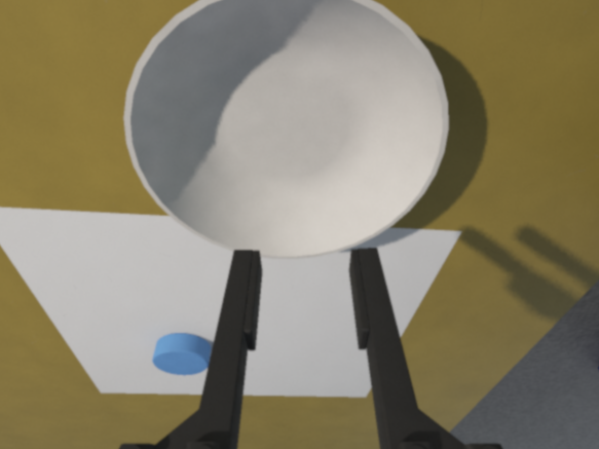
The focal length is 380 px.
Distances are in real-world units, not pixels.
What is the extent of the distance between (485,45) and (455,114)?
40mm

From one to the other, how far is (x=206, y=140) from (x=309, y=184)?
7.4cm

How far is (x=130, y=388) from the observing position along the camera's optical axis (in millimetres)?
498

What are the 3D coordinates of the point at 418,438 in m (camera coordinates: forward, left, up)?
(0.084, -0.026, -0.047)

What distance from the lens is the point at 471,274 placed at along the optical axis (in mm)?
341

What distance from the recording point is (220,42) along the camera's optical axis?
0.18 m

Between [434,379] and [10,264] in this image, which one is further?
[434,379]

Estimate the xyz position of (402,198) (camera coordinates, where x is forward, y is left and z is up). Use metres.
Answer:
(0.233, -0.063, 0.016)

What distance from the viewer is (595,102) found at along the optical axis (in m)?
0.22

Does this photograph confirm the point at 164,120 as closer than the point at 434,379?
Yes

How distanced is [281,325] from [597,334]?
2494 mm

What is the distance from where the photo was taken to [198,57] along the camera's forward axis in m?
0.18

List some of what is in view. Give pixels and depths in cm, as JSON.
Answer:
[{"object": "cylinder", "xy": [182, 353], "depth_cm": 38.8}, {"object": "bowl", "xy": [286, 118], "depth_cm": 22.1}]

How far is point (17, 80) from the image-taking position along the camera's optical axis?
0.20 metres

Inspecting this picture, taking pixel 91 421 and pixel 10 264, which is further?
pixel 91 421

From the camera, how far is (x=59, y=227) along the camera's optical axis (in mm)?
284

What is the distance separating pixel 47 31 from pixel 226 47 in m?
0.09

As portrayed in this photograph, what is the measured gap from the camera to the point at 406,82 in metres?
0.19
